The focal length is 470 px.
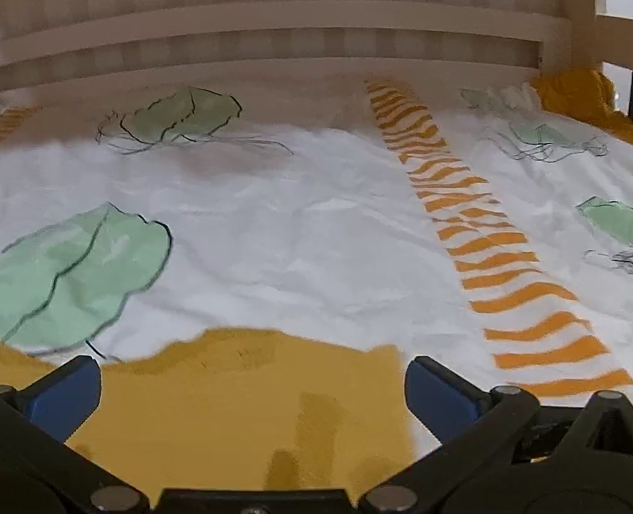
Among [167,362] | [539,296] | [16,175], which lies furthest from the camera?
[16,175]

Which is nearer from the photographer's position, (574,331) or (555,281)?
(574,331)

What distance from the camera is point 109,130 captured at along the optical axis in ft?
2.57

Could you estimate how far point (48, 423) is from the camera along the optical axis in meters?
0.09

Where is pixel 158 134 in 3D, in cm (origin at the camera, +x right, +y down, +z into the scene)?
(-26.7, -21.1, 75.2)

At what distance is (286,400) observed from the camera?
26.0cm

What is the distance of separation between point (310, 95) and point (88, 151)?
445 mm

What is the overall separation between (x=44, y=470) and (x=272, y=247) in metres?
0.38

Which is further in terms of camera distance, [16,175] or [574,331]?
[16,175]

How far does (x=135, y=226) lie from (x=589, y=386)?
0.45 meters

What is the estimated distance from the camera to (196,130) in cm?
76.6

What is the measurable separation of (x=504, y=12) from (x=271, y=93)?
0.60 m

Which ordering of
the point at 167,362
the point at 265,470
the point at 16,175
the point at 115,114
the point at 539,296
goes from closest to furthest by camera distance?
the point at 265,470 → the point at 167,362 → the point at 539,296 → the point at 16,175 → the point at 115,114

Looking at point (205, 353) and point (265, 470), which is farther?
point (205, 353)

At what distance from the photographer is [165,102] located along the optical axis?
888 mm

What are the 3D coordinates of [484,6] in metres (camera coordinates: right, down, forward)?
(0.423, -0.594, 0.964)

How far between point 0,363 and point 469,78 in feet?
3.40

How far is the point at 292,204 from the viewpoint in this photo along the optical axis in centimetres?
51.1

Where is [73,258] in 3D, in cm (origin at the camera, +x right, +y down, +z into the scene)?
(-24.0, 0.2, 42.1)

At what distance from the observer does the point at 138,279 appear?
0.39 meters

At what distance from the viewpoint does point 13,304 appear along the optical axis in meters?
0.36

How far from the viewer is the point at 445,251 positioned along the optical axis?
41.8 cm

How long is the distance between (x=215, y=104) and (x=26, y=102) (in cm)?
51.9
